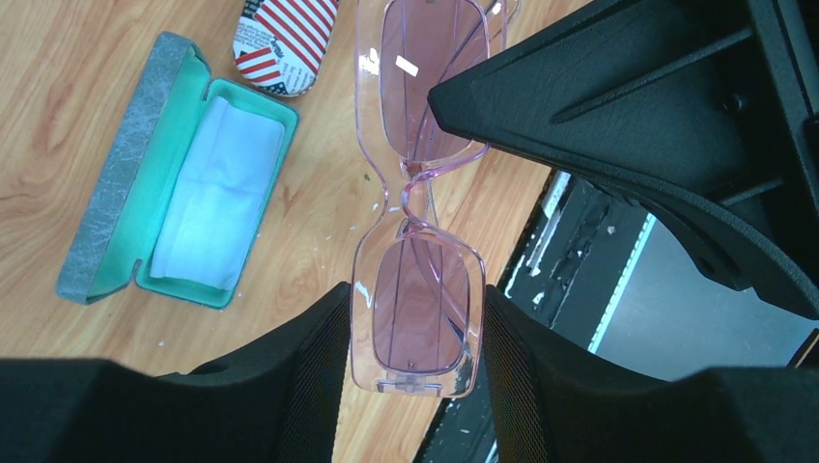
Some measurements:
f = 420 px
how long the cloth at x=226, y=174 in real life Approx. 13.4 cm.
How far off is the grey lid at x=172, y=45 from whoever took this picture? Approx. 22.7 cm.
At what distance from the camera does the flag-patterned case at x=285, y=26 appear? Approx. 28.7 cm.
